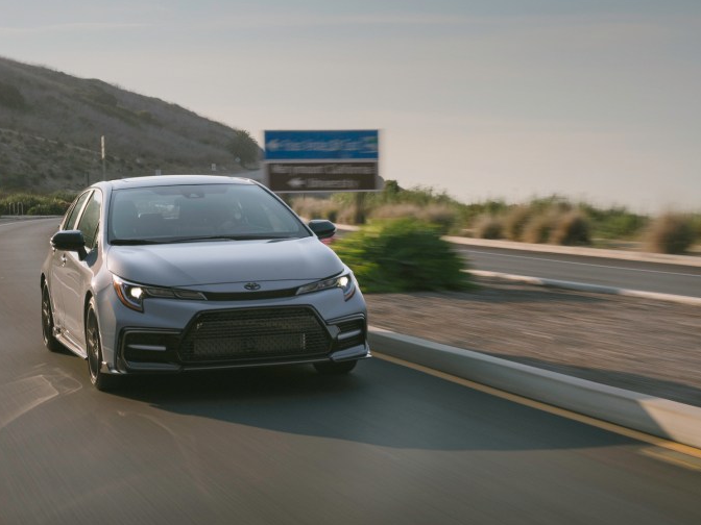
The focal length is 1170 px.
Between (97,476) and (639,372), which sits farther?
(639,372)

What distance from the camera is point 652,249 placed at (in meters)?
27.9

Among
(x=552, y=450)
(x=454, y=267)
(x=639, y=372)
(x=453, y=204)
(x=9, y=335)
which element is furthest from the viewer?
(x=453, y=204)

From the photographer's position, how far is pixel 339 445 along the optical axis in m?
6.90

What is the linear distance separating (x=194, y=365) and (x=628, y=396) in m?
2.92

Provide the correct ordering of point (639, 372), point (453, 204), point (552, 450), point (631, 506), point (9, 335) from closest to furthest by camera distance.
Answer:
point (631, 506) < point (552, 450) < point (639, 372) < point (9, 335) < point (453, 204)

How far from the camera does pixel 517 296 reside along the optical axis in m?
15.0

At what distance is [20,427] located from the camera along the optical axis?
296 inches

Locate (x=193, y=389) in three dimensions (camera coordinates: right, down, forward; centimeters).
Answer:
(-118, 96, 878)

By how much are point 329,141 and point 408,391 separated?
64.0 feet

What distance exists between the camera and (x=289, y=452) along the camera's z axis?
6719 millimetres

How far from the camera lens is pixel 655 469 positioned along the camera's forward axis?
20.6ft

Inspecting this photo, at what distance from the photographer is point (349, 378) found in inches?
363

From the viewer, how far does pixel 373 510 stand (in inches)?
217

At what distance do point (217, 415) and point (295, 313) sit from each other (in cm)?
94

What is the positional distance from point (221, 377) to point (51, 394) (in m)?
1.35

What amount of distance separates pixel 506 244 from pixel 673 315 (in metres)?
19.4

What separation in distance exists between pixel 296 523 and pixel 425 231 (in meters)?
11.2

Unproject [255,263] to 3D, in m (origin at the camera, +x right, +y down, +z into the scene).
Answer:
(-0.69, 0.00, 8.47)

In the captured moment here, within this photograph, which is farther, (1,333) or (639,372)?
(1,333)

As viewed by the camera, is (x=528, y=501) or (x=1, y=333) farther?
(x=1, y=333)

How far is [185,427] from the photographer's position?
7.42 m

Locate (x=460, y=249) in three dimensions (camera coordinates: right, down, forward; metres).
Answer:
(2.86, -0.34, 30.41)
